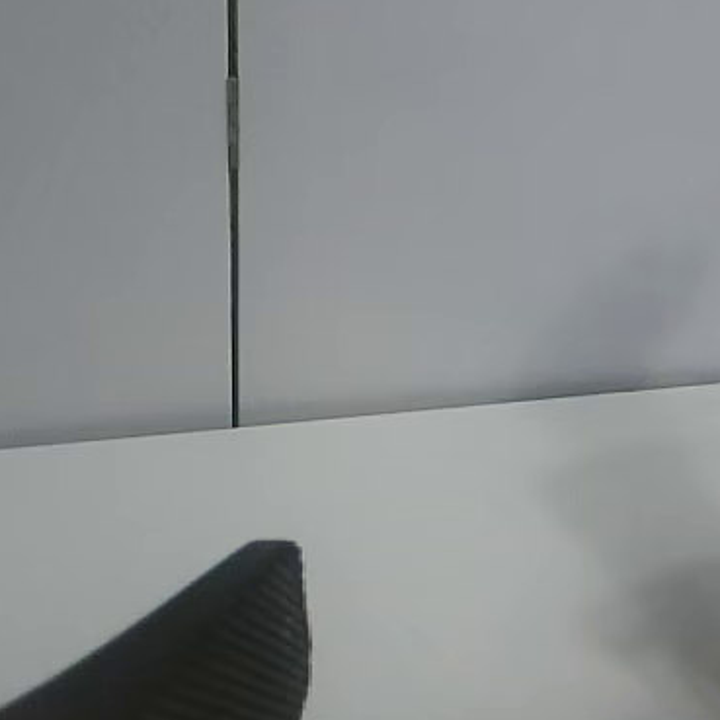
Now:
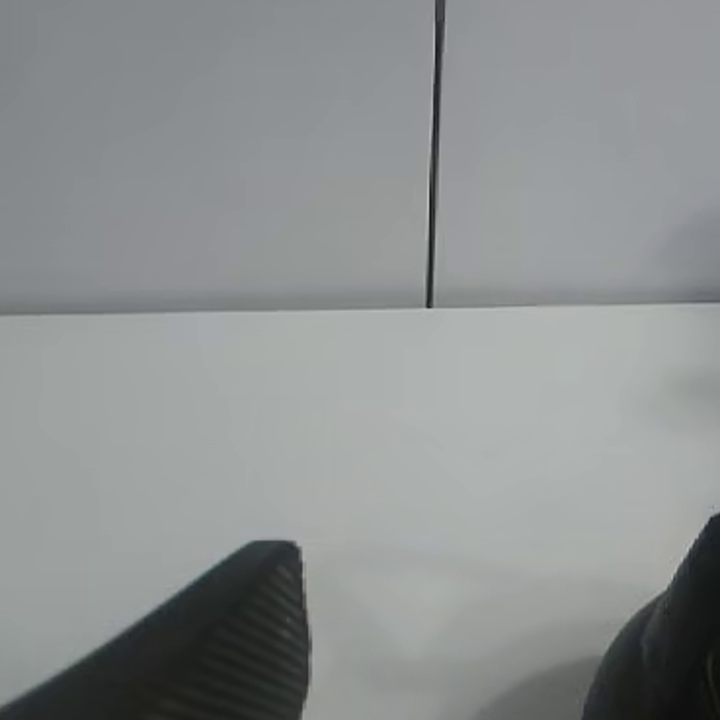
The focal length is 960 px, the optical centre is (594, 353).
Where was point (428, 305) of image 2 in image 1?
[235, 425]
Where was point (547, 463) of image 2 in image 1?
[362, 600]
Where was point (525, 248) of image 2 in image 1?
[337, 365]
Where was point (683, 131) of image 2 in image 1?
[489, 255]
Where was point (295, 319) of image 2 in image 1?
[94, 452]
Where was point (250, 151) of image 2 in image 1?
[37, 298]
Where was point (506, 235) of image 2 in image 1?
[317, 355]
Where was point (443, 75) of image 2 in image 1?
[243, 218]
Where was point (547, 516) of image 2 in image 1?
[362, 661]
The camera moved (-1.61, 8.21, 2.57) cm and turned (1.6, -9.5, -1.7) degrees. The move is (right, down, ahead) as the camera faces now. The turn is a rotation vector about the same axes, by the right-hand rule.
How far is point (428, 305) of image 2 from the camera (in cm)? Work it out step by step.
Match in image 1: (235, 425)
Lens distortion: small
With the camera's turn undone = (235, 425) rotated by (-1.6, 9.5, 1.7) degrees = (404, 440)
Parallax in y = 440 − 305 = 135 px
Pixels from centre = 440 − 353 = 87 px
Depth = (focal length × move down − pixels from centre × move ahead) ÷ parallax = (960 × 8.21 − 87 × 2.57) ÷ 135 = (7881.6 − 223.59) ÷ 135 = 7658.01 ÷ 135 = 56.7 cm
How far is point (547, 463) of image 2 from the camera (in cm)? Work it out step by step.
Match in image 1: (362, 600)
Lens distortion: small
With the camera's turn undone = (362, 600) rotated by (-1.6, 9.5, 1.7) degrees = (517, 617)
Parallax in y = 617 − 463 = 154 px
Pixels from centre = 617 − 353 = 264 px
Depth = (focal length × move down − pixels from centre × move ahead) ÷ parallax = (960 × 8.21 − 264 × 2.57) ÷ 154 = (7881.6 − 678.48) ÷ 154 = 7203.12 ÷ 154 = 46.8 cm
